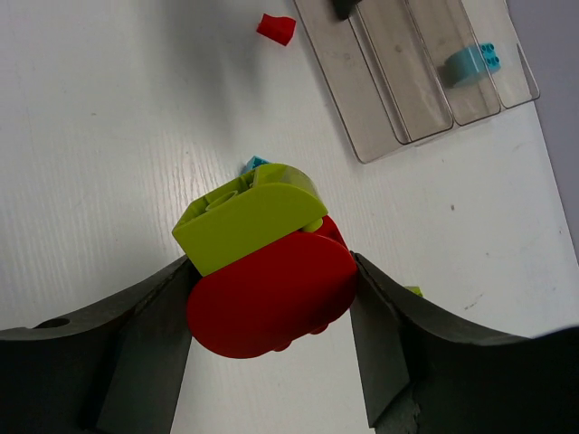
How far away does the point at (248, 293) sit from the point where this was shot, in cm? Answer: Roughly 12 cm from the viewpoint.
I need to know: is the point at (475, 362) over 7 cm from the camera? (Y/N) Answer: N
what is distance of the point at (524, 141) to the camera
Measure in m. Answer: It's roughly 0.48 m from the lens.
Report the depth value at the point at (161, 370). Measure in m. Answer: 0.10 m from the camera.
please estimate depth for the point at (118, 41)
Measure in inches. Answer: Around 11 in.
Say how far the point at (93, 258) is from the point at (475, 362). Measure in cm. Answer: About 26 cm, straight-line.
